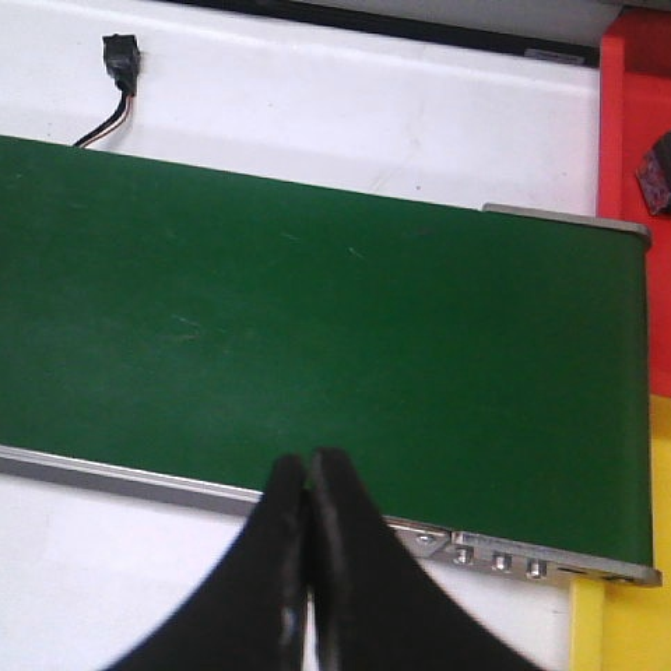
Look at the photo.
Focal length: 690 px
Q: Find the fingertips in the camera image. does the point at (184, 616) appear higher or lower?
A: Lower.
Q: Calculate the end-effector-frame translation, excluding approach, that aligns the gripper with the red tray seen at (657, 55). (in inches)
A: 8.4 inches to the right, 2.9 inches up.
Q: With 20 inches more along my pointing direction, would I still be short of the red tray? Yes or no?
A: No.
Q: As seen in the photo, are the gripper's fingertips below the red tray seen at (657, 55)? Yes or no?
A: Yes.
